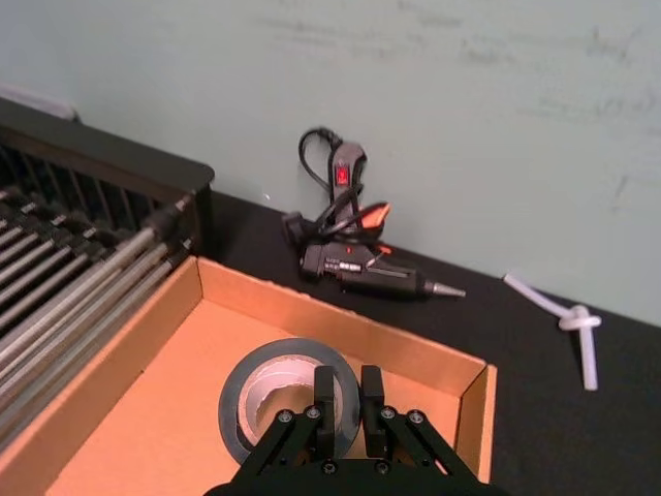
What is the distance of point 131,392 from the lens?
0.237m

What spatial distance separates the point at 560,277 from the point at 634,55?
0.536 feet

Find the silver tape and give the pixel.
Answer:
(277, 397)

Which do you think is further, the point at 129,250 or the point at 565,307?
the point at 565,307

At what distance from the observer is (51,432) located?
189mm

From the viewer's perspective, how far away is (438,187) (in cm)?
30.5

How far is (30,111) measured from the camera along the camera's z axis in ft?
0.971

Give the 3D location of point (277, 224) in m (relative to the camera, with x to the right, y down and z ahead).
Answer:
(-0.050, -0.026, 0.366)

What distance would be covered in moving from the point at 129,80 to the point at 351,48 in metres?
0.207

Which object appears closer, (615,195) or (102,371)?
(102,371)

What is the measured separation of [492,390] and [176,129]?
12.93 inches

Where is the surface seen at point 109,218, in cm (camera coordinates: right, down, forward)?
(-16.5, -2.6, 29.9)

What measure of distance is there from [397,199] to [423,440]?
210 mm

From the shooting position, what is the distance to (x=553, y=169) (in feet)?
0.874

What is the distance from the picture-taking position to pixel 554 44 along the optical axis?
0.223 m

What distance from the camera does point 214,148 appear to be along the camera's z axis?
0.361 meters

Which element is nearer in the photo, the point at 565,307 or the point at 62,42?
the point at 565,307

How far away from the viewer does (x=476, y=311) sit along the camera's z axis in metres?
0.311
